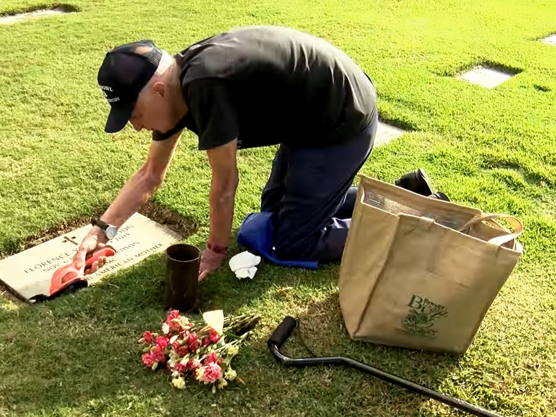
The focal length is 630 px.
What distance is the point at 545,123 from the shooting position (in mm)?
4471

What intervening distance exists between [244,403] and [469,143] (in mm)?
2606

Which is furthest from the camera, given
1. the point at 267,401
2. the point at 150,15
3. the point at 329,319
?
the point at 150,15

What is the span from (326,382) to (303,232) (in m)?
0.73

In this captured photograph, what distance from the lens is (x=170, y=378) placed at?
215 cm

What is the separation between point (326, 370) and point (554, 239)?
4.97 feet

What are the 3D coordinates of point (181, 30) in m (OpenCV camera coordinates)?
(-0.91, -1.69, 5.93)

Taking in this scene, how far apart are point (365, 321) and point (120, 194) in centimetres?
113

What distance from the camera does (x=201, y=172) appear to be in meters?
3.52

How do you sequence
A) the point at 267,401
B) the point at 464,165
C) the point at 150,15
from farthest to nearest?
the point at 150,15 → the point at 464,165 → the point at 267,401

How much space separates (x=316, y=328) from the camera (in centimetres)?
247

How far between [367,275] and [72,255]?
4.39 feet

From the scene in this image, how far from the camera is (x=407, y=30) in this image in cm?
642

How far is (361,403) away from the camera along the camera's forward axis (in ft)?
7.04

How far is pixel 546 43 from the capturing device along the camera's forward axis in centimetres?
638

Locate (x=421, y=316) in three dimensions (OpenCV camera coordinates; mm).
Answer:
(497, 376, 2248)

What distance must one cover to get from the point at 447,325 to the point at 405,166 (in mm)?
1616

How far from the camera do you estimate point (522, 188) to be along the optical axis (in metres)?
3.60

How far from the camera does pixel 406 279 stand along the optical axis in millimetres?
2196

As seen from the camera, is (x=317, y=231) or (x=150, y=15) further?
(x=150, y=15)

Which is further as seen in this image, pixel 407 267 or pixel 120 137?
pixel 120 137

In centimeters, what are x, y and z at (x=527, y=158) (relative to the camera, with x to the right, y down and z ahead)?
(148, -30, 390)

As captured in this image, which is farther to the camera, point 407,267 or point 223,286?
point 223,286
